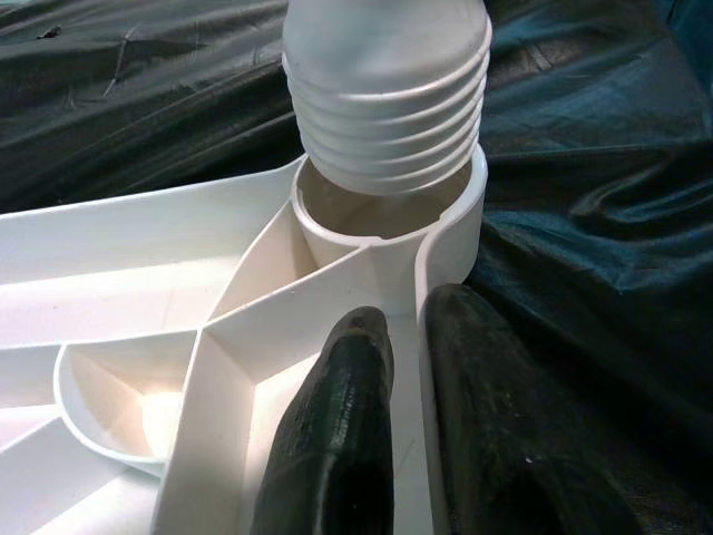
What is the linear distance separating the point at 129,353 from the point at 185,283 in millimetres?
55

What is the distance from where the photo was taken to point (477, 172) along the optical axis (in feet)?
0.40

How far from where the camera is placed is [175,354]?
13.8 centimetres

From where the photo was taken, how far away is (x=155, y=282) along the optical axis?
0.20 m

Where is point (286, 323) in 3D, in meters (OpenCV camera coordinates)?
(-0.023, 0.016, 0.137)

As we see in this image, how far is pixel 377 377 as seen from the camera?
7.1 centimetres

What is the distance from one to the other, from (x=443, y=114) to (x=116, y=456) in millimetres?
121

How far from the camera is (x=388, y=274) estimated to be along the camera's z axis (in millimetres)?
122

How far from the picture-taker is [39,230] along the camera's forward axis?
196 mm

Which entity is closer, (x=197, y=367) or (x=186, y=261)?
(x=197, y=367)

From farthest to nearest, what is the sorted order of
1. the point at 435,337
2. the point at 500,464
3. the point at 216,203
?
1. the point at 216,203
2. the point at 435,337
3. the point at 500,464

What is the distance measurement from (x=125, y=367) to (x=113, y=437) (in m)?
0.02

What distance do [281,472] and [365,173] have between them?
71 mm

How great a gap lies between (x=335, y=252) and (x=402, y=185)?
0.03 m

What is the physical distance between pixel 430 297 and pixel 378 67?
1.84 inches

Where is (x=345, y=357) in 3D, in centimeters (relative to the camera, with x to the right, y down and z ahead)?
(-0.3, 1.4, 7.2)

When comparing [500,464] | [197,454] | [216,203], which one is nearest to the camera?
[500,464]

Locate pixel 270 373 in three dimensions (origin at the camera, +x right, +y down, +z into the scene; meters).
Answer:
(-0.031, 0.034, 0.150)

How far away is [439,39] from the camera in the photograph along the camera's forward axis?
3.45 inches

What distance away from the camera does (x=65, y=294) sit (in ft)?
0.66

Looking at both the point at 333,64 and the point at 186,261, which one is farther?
the point at 186,261

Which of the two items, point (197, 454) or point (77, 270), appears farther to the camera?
point (77, 270)

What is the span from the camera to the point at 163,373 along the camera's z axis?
5.66 inches
